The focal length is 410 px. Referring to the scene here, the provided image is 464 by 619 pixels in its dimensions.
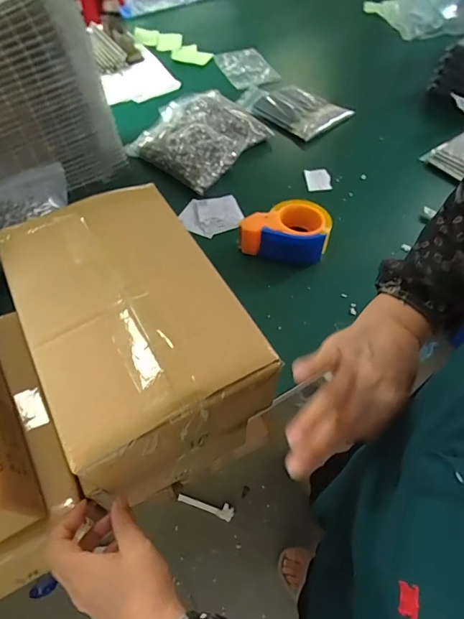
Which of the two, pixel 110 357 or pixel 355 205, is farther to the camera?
pixel 355 205

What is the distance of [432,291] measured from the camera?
1.047 ft

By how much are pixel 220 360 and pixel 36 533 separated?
0.737ft

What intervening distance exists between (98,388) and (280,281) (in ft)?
1.321

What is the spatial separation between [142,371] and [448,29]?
145.2 centimetres

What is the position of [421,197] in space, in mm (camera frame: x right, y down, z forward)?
(348, -205, 742)

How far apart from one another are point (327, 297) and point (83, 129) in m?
0.526

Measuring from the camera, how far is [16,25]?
0.561 metres

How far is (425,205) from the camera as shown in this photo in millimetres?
729

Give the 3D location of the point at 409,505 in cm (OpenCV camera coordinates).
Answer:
(10.5, 11.5, 23.9)

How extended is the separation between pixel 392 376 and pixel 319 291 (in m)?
0.348

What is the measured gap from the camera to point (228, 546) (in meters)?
1.081

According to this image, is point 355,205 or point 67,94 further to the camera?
point 355,205

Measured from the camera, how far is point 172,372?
0.313 m

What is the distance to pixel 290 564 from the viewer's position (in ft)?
3.282

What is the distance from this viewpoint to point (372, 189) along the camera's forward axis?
784 mm

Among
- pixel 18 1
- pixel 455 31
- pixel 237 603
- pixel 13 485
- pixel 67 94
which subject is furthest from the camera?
pixel 455 31

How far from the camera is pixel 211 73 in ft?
3.577

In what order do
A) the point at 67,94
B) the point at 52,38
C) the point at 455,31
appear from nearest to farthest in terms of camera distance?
the point at 52,38 < the point at 67,94 < the point at 455,31

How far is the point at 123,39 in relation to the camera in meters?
1.079

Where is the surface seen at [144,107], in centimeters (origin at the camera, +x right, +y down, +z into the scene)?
(-22.2, -51.4, 103.0)

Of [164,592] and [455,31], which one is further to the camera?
[455,31]

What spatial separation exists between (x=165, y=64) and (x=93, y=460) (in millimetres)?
1113
